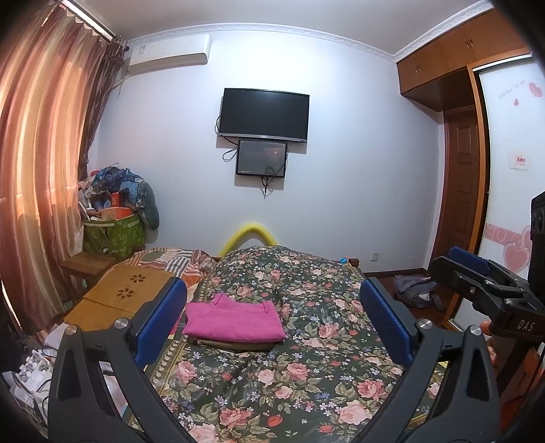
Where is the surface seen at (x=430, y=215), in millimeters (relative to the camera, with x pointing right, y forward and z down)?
(1887, 2017, -47)

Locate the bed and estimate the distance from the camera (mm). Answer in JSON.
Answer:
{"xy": [307, 392], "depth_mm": 288}

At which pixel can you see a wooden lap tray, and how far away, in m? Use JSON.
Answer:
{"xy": [123, 296], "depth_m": 0.634}

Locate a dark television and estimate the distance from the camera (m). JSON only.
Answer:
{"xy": [264, 114], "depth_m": 1.581}

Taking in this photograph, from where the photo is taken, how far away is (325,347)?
473mm

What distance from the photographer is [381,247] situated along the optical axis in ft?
6.624

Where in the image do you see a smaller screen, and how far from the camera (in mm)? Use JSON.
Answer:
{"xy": [261, 157], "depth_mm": 1642}

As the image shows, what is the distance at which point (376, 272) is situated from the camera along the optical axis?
2082 millimetres

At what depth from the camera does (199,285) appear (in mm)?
846

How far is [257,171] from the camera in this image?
1.661 metres

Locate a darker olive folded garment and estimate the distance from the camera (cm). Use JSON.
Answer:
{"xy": [235, 346], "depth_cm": 45.1}

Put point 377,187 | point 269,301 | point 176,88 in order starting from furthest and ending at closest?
point 377,187 → point 176,88 → point 269,301

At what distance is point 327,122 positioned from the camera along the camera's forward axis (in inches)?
67.24

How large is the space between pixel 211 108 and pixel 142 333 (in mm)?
1897

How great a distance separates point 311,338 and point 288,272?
0.399 metres

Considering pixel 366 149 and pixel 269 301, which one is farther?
pixel 366 149

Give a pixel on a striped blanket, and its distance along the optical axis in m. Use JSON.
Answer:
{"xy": [174, 259], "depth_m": 1.103}

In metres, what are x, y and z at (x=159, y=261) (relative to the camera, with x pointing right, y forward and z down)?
(-0.642, 1.040, 0.235)

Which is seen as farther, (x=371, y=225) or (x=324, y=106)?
(x=371, y=225)

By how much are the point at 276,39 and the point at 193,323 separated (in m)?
2.282

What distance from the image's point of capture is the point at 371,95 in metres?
1.683

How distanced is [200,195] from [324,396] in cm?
171.5

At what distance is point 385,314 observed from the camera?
0.287ft
